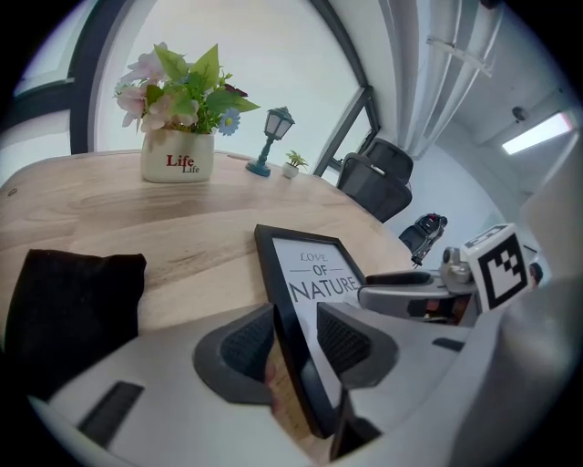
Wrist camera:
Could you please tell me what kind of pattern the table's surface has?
Wood grain
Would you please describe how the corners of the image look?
The corners are dark, with black vignetting around the rounded view.
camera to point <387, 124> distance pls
roughly 1.294m
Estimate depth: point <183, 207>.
roughly 0.141m
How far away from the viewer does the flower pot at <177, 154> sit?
roughly 0.137m
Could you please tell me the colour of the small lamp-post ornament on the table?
Teal or dark blue-green
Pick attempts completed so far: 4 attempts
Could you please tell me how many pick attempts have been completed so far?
So far, 4 attempts have been completed.
